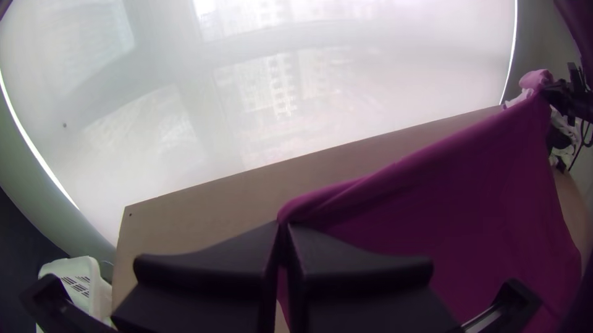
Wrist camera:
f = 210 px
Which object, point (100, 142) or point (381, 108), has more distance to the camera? Point (381, 108), it's more distant.
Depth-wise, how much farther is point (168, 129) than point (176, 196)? It's 5.9cm deeper.
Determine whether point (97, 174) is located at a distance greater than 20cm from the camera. yes
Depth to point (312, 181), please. I'd estimate 31.8cm.
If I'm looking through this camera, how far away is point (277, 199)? Maybe 30.6cm.
